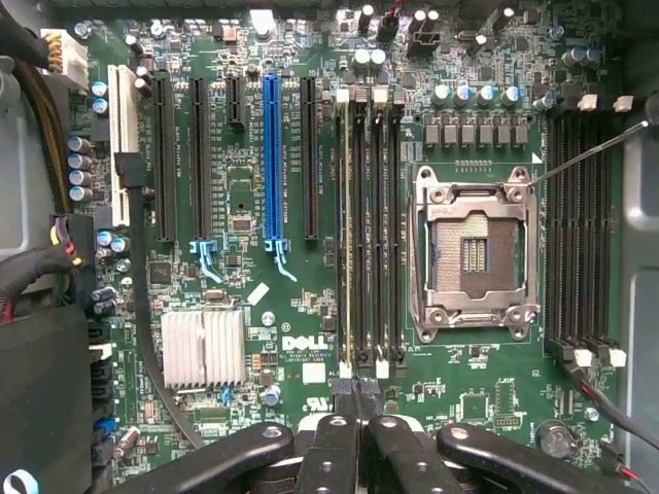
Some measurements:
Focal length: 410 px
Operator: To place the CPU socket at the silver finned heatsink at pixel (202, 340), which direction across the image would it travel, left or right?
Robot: left
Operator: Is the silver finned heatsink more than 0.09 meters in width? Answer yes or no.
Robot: No
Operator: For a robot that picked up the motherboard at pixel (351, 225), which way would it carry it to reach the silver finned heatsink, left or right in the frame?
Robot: left
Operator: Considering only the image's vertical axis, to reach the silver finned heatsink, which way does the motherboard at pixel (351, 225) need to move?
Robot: down
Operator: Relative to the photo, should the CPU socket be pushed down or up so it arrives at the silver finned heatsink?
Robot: down
